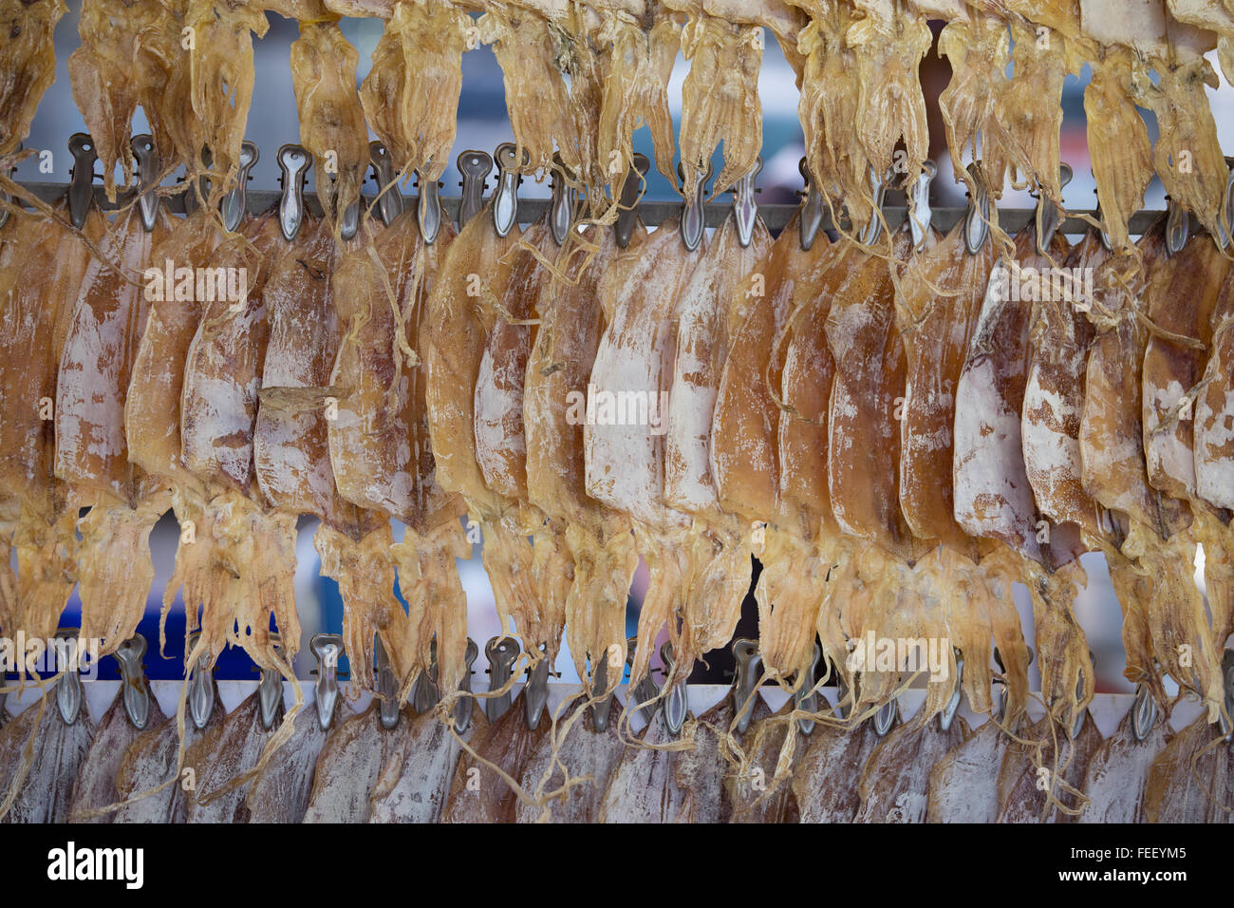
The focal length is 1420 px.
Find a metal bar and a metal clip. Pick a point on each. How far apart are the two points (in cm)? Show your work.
Metal bar: at (650, 208), depth ≈ 71.4 cm
Metal clip: at (200, 686), depth ≈ 74.9 cm
Difference across the image ≈ 34.1 cm
Depth difference = 74.9 - 71.4 = 3.5 cm
Straight-line distance = √(difference across the image² + depth difference²) = √(34.1² + 3.5²) = 34.3 cm
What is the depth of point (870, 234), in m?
0.694
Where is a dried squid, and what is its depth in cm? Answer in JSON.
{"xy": [929, 460], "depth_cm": 68.1}
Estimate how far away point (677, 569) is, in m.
0.704
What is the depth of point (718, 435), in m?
0.673
